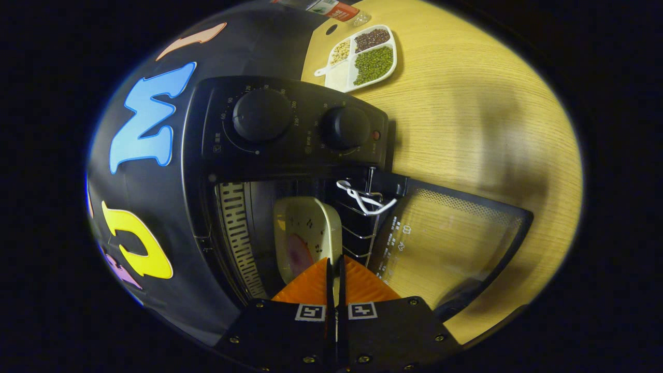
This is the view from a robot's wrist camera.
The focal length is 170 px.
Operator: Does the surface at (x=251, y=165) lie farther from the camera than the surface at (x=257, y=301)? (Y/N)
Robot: Y.
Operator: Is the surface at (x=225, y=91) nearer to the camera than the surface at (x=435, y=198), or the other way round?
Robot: The surface at (x=225, y=91).
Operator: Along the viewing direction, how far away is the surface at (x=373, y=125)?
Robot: ~140 mm.
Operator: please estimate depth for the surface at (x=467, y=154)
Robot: ~106 mm.
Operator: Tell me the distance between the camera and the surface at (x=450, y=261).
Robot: ~118 mm.
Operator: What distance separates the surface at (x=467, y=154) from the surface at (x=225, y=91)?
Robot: ~191 mm.
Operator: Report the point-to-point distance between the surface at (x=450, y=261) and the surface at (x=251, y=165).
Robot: ~195 mm.
